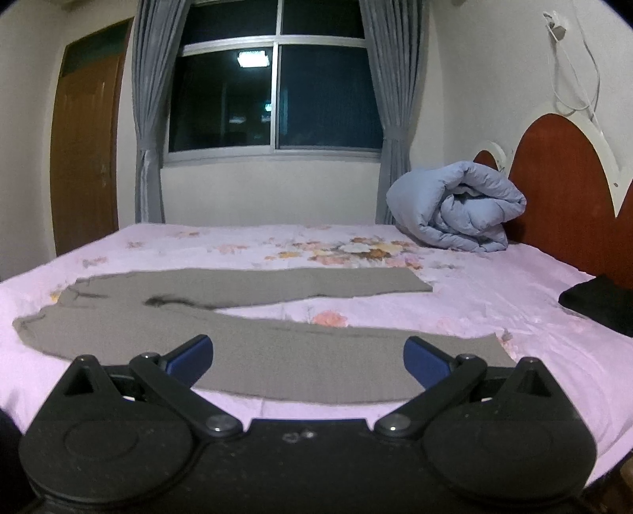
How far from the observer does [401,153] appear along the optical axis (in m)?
1.796

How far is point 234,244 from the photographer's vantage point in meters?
1.040

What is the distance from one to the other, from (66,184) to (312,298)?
8.195ft

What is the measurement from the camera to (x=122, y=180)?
1816mm

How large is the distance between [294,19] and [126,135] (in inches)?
60.66

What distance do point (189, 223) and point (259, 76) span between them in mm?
1181

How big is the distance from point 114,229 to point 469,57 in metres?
2.770

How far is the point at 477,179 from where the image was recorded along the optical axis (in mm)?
909

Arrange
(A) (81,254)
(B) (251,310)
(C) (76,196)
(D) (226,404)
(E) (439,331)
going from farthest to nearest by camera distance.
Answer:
(C) (76,196) > (A) (81,254) > (B) (251,310) > (E) (439,331) > (D) (226,404)

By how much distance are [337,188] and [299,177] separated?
26.5cm

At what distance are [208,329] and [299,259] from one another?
448 mm

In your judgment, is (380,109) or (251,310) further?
(380,109)

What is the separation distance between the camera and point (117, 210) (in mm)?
1880

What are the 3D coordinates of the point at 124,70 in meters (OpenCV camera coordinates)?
(-1.483, -1.579, 1.560)

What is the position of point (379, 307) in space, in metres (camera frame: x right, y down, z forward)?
(0.127, 0.070, 0.537)

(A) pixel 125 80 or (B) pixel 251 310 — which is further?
(A) pixel 125 80

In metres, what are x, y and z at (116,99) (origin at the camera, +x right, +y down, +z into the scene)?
(-1.513, -1.328, 1.621)

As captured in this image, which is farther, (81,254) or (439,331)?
(81,254)

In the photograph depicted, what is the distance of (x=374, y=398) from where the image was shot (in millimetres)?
301

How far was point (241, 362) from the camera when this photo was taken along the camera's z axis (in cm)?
36.5

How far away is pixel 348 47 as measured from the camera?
170.3cm

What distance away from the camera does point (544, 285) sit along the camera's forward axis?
644 mm

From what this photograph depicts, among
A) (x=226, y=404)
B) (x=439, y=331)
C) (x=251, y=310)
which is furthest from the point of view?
(x=251, y=310)
